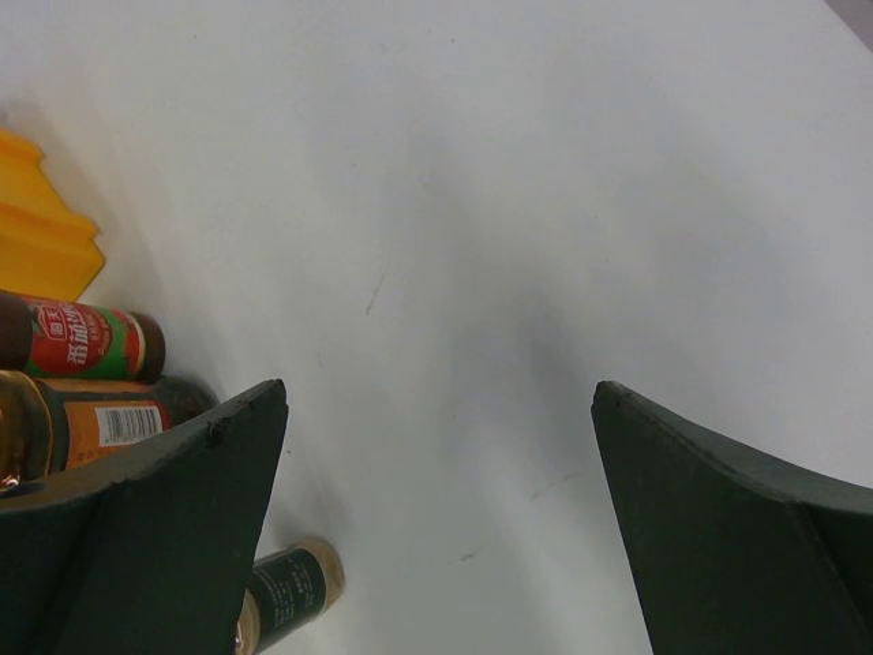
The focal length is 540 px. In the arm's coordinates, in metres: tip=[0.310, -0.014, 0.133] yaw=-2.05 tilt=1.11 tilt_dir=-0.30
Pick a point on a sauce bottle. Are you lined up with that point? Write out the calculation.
Sauce bottle: at (49, 337)
Going straight down, the gripper lands at: (521, 407)
Offset right in the image ≈ -0.216 m
Offset up in the image ≈ 0.034 m
Image right, in the arm's axes = (cos(yaw), sin(yaw)) = (cos(-2.05), sin(-2.05)) = (-0.461, -0.887)
Image up, in the arm's axes = (-sin(yaw), cos(yaw)) = (0.887, -0.461)
Move = offset right × image right + offset up × image up = -0.216 × (-0.461, -0.887) + 0.034 × (0.887, -0.461) = (0.130, 0.176) m
Target = tip + move = (0.310, -0.014) + (0.130, 0.176) = (0.440, 0.162) m
Distance to move = √(0.130² + 0.176²) = 0.219 m
Lined up (within 0.02 m)? 0.219 ≥ 0.02, so no
